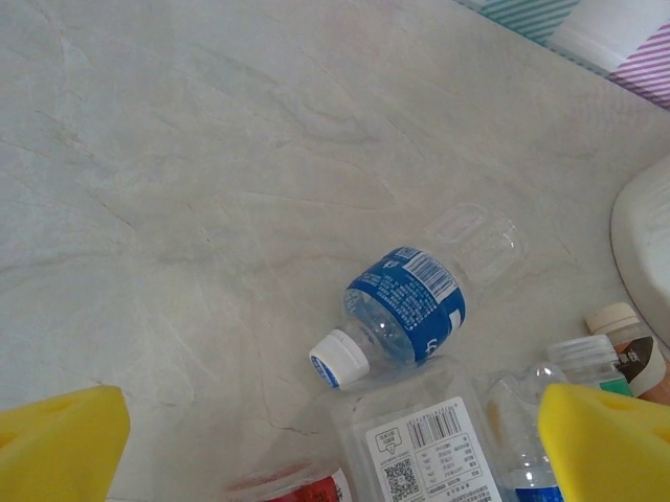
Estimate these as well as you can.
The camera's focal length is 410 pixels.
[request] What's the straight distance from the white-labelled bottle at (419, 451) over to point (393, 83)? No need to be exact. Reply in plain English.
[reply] Straight line: 31 centimetres.
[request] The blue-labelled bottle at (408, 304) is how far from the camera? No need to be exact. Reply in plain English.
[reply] About 23 centimetres.
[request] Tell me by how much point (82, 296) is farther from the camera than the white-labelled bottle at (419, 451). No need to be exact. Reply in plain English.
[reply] Roughly 4 centimetres.
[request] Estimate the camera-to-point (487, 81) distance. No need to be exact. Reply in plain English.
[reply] Roughly 42 centimetres from the viewpoint.
